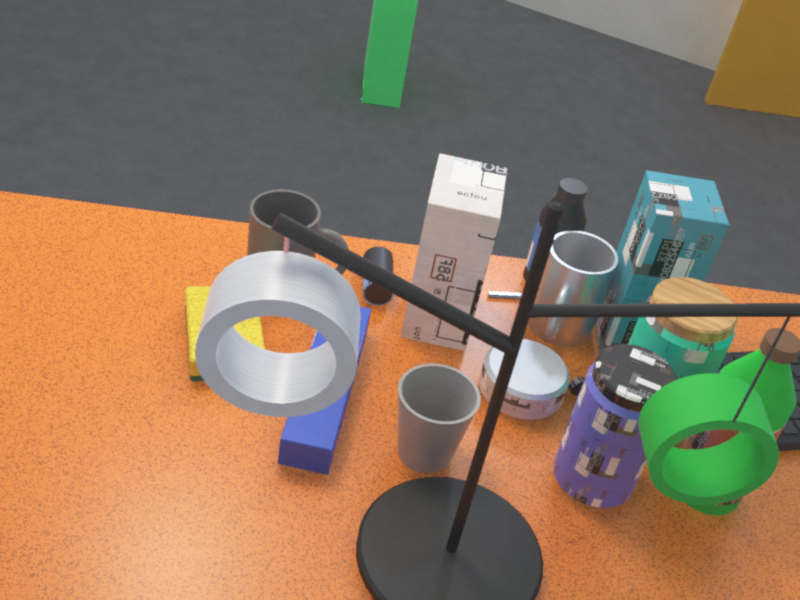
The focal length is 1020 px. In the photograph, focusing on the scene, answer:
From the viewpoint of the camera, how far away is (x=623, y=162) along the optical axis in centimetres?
302.7

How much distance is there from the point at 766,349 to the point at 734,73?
272.4 cm

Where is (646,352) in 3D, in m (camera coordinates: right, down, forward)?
(0.211, 0.045, 0.873)

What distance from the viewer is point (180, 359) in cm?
97.7

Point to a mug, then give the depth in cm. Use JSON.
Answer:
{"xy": [573, 285], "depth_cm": 102.2}

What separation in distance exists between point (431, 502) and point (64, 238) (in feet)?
1.639

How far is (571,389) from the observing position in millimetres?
1014

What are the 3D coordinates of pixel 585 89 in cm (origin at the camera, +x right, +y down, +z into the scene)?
(60.8, -69.0, 334.8)

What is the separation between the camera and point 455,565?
0.828 meters

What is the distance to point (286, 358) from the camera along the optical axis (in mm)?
703

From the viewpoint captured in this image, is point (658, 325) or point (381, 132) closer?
point (658, 325)

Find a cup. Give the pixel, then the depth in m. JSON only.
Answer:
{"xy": [438, 403], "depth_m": 0.932}

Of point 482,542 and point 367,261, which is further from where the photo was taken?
point 482,542

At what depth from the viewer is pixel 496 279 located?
1147mm

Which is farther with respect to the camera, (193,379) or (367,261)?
(193,379)

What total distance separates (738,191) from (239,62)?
154.7 cm

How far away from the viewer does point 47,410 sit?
90.4 centimetres

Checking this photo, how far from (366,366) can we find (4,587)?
38.8 centimetres

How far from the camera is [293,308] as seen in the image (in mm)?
618
